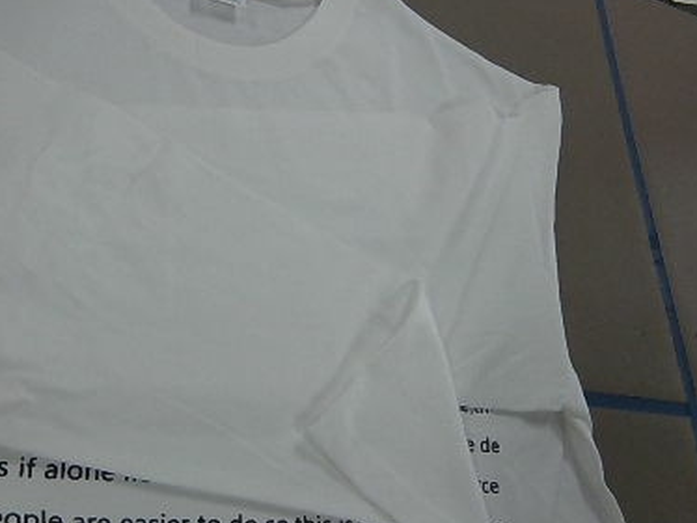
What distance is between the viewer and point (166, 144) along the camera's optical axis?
479 millimetres

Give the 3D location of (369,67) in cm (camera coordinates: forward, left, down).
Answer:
(58.7, -1.5, -13.2)

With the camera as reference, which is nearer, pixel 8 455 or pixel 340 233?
pixel 8 455

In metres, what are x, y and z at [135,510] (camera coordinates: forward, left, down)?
(0.396, 0.097, 0.113)

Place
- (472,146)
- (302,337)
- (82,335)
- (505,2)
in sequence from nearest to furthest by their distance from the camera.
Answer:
(82,335) < (302,337) < (472,146) < (505,2)

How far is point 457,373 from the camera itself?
518mm

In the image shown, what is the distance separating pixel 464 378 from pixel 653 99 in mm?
369

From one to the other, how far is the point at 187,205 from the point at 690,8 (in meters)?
0.69

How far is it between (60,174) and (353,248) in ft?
0.57

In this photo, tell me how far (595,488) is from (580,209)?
20.8 centimetres

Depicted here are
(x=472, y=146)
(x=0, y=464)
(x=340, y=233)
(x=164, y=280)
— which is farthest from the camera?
(x=472, y=146)

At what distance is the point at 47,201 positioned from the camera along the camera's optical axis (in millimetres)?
429

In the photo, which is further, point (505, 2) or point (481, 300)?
point (505, 2)

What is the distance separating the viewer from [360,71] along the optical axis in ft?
1.91

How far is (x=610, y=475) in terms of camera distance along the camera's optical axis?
1.815ft

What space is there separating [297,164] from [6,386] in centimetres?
21.5

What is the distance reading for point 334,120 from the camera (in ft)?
1.81

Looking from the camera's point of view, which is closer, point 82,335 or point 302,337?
point 82,335

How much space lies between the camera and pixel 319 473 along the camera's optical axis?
0.45m

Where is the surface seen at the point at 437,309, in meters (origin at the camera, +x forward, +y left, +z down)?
(0.530, -0.054, 0.029)

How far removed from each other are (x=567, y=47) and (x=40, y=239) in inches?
18.86

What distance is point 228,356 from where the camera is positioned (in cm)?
44.8

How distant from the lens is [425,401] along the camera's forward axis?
49.8cm
